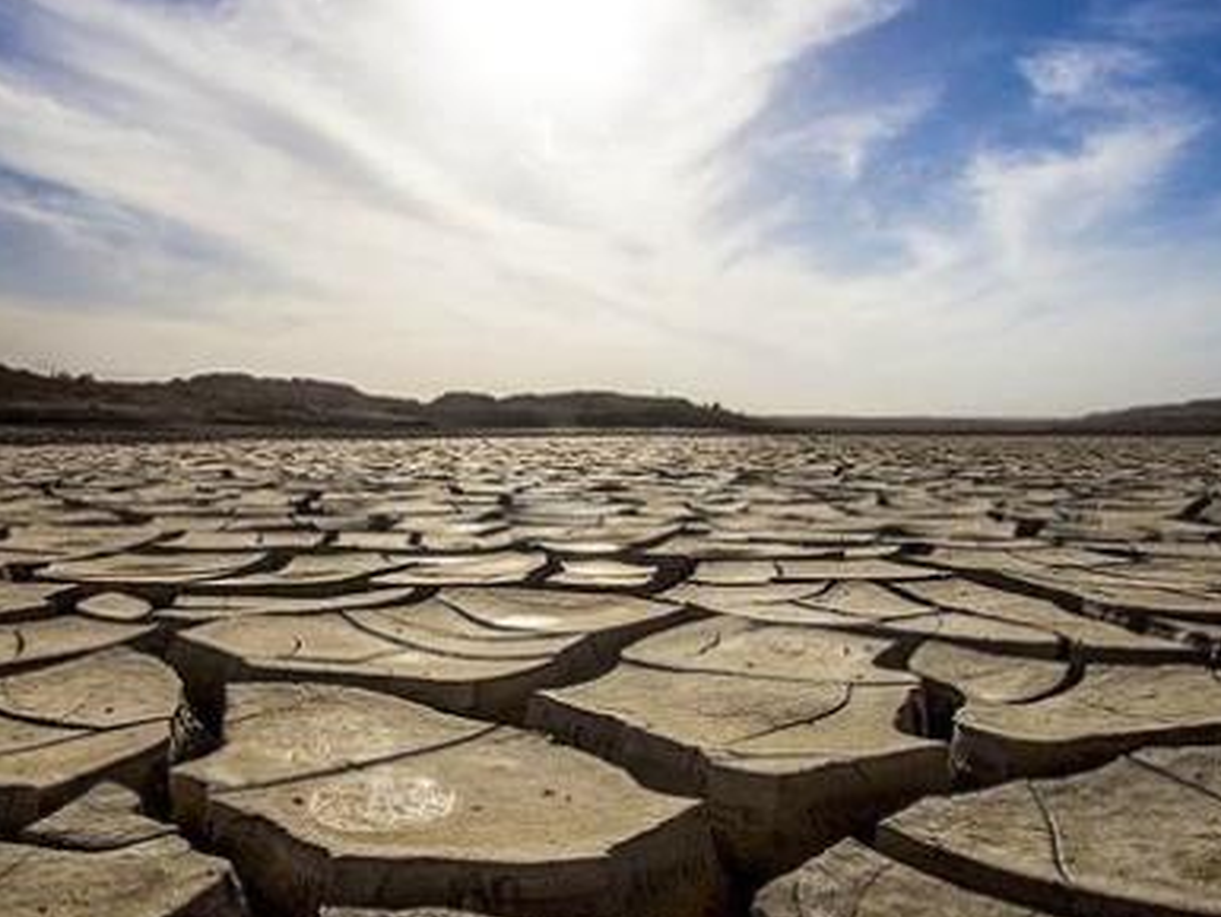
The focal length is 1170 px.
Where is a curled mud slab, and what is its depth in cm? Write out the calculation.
Position in the image: (439, 817)
Endpoints: (185, 766), (718, 874)
Span in pixels = √((718 − 185)² + (874 − 766)²) = 544 px
True span ≈ 26.0 cm
Distance from the camera = focal length × true span / span in pixels = 1170 × 26.0 / 544 = 55.9 cm
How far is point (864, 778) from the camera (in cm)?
61.0
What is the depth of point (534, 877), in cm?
49.8
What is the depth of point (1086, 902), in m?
0.483
